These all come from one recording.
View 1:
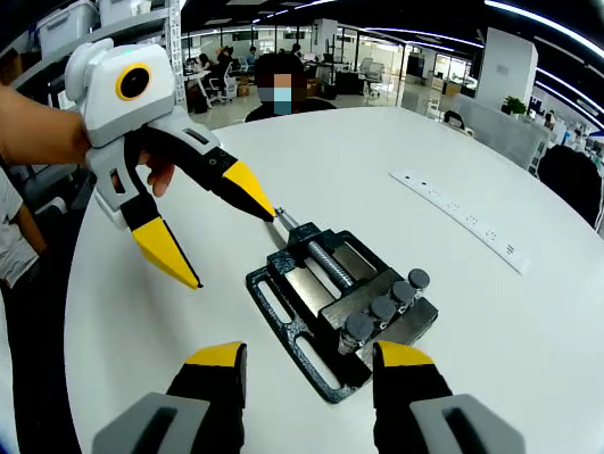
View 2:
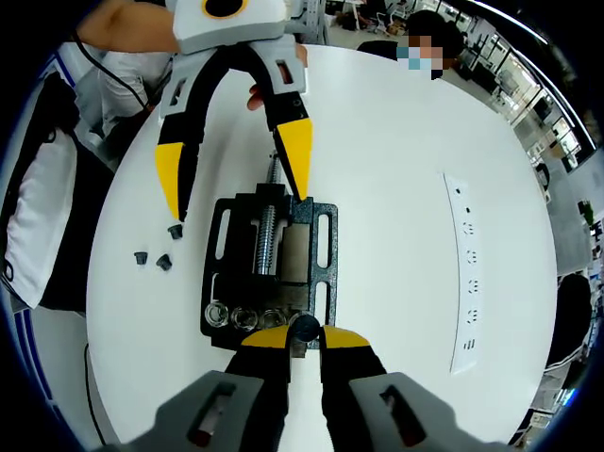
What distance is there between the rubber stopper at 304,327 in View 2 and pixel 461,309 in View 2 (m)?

about 0.221 metres

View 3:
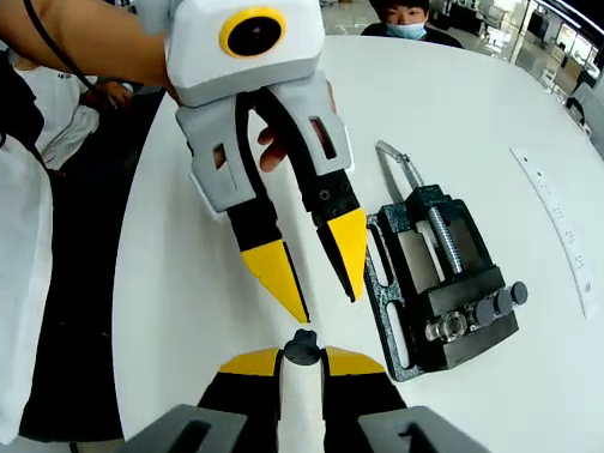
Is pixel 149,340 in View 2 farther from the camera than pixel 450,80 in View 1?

no

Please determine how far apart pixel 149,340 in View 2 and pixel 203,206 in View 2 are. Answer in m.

about 0.187 metres

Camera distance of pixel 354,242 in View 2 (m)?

about 0.211 metres

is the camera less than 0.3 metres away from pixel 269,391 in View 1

yes

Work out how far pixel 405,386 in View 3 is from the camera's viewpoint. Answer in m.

about 0.165 metres

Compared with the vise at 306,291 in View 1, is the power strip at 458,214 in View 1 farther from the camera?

yes

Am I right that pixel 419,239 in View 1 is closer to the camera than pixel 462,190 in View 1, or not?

yes

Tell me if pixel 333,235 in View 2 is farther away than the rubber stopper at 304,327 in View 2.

yes

